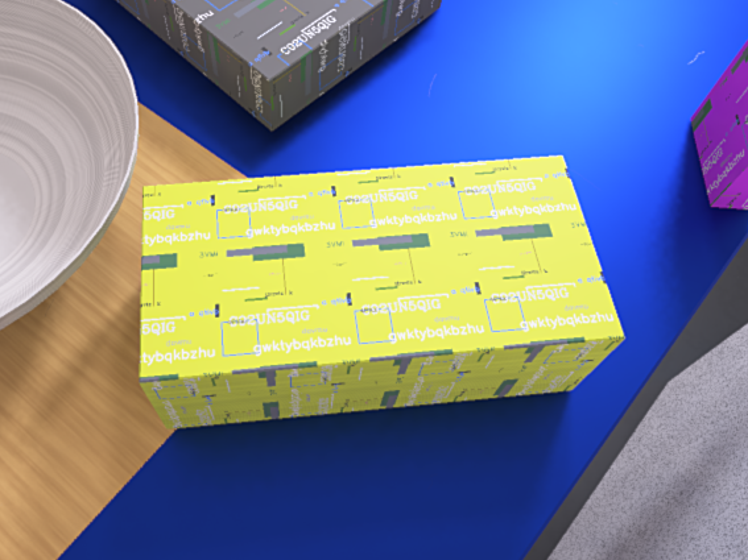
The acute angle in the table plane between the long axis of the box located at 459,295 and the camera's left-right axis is 8 deg.
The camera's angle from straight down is 28 deg.
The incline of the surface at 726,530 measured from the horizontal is 90 deg.
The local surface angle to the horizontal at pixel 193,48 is 90 deg.
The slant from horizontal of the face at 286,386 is 90 deg.
